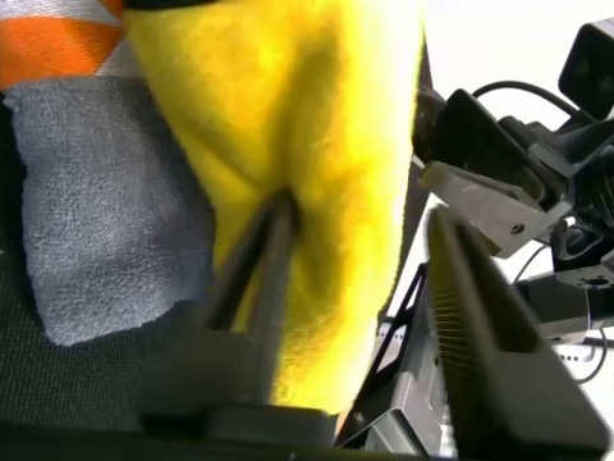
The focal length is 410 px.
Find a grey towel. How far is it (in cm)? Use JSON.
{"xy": [117, 211], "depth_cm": 13.8}
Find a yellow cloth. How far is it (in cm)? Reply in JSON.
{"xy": [282, 76], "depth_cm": 11.3}
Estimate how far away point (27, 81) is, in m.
0.122
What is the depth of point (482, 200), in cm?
21.8
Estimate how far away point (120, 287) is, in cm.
14.8
